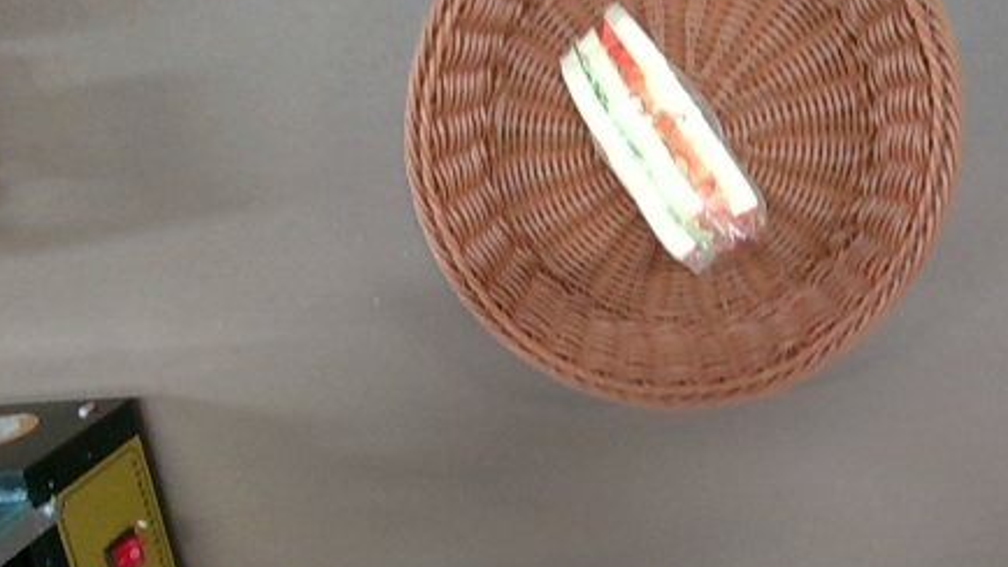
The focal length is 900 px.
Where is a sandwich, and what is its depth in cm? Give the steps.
Position in the image: (663, 138)
Endpoints: (612, 167), (701, 108)
Apparent span = √((701 - 612)² + (167 - 108)²) = 107 px
True span ≈ 5.1 cm
Distance from the camera = focal length · true span / apparent span = 900 · 5.1 / 107 = 42.9 cm
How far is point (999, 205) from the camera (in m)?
0.54
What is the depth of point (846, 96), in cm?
50.4
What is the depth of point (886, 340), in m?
0.56
